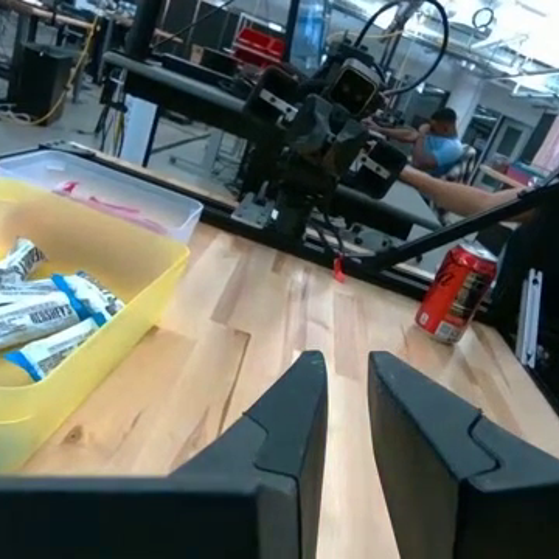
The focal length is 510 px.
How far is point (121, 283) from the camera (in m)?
0.47
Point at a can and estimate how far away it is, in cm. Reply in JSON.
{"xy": [469, 269], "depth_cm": 60.8}
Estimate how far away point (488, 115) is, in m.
4.09
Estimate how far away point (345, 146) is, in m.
0.54
